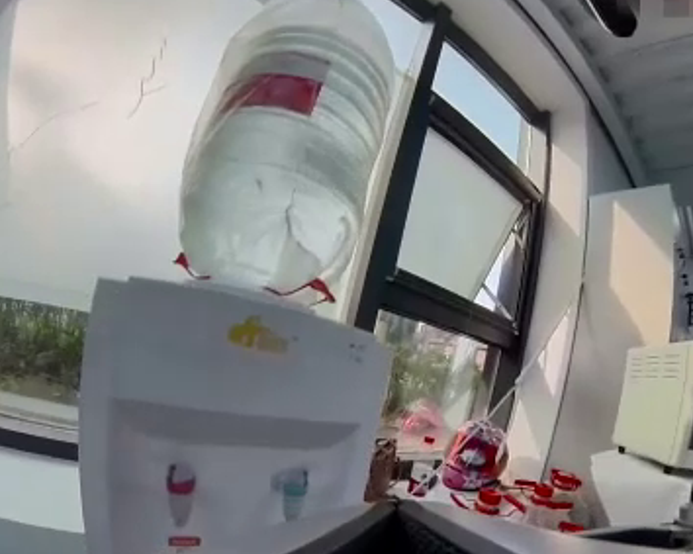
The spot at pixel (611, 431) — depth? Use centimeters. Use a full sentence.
The depth of the spot at pixel (611, 431) is 79.4 centimeters.
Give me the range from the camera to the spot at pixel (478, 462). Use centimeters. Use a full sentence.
The spot at pixel (478, 462) appears at a camera distance of 89.7 centimeters.
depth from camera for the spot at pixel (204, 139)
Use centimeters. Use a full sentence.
The spot at pixel (204, 139) appears at a camera distance of 35.4 centimeters.
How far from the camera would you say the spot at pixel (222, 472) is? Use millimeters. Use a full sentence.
Relative to the camera, the spot at pixel (222, 472) sits at a depth of 256 millimeters.
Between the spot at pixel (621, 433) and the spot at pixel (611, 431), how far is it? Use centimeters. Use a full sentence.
The straight-line distance between the spot at pixel (611, 431) and the spot at pixel (621, 433) is 57.5 centimeters.
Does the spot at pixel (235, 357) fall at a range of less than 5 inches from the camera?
No
